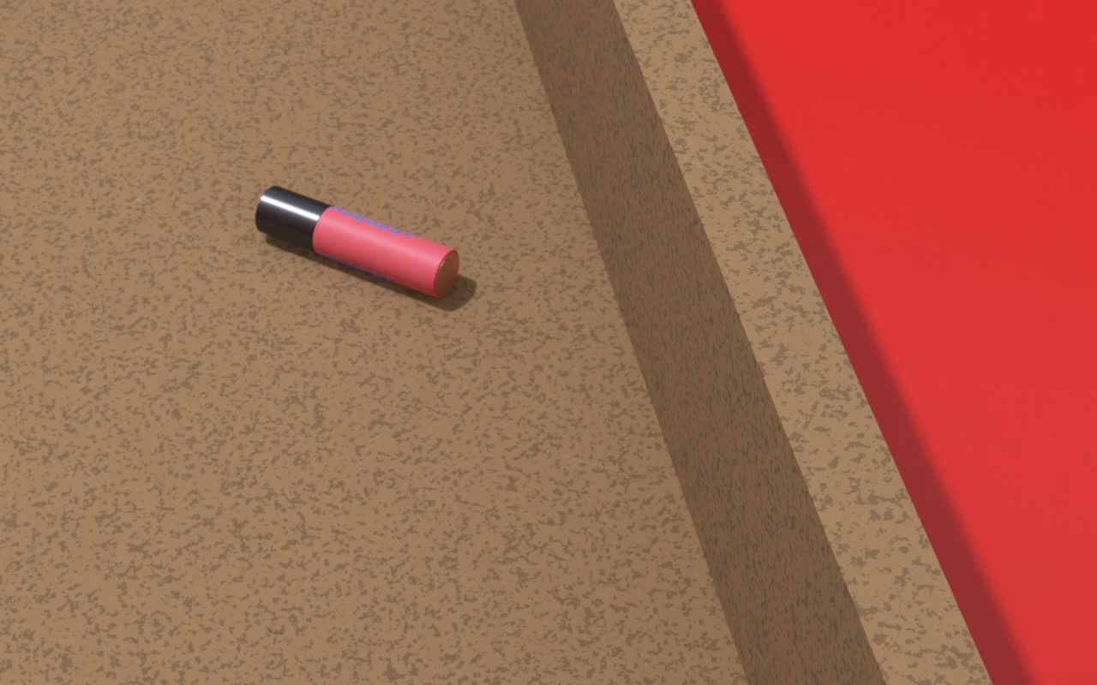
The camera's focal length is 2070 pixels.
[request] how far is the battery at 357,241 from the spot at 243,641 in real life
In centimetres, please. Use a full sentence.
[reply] The distance of the spot at 243,641 from the battery at 357,241 is about 9.5 cm.
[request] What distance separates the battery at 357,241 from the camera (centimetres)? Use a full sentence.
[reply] The picture puts the battery at 357,241 at a depth of 42.4 cm.
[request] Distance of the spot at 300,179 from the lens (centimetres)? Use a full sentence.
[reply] From where the picture was taken, the spot at 300,179 is about 45.2 cm away.
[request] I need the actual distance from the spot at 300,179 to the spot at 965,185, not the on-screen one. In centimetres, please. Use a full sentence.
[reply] The Euclidean distance from the spot at 300,179 to the spot at 965,185 measures 14.5 cm.
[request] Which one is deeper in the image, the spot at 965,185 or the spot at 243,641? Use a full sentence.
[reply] Given the spot at 243,641 and the spot at 965,185, the farther one from the lens is the spot at 965,185.
